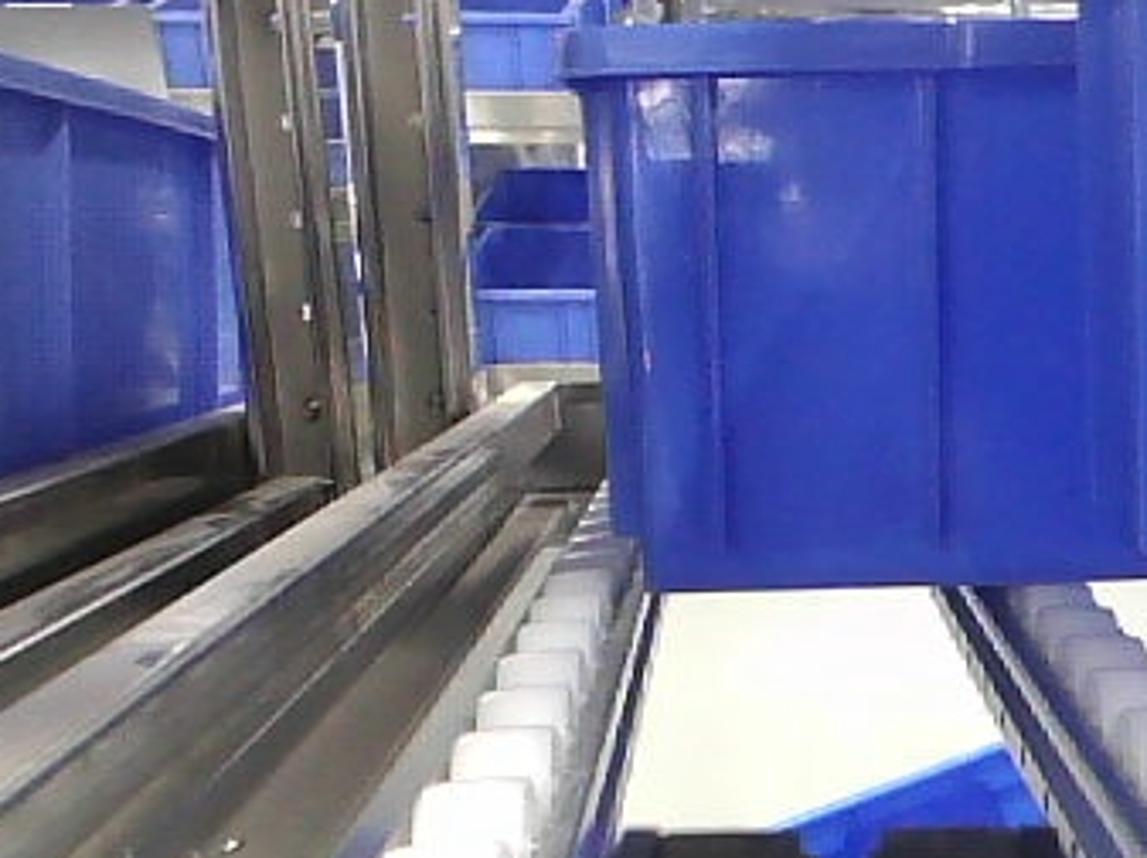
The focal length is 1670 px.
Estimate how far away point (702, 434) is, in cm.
54.6
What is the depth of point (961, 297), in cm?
54.3
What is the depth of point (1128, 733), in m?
0.434
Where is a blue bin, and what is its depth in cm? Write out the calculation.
Position in the image: (859, 393)
Endpoints: (833, 23), (875, 580)
Size in the image = √((875 − 833)² + (580 − 23)²) = 559 px
True size ≈ 18.1 cm
Distance from the camera = focal length × true size ÷ size in the image = 1670 × 18.1 ÷ 559 = 54.1 cm
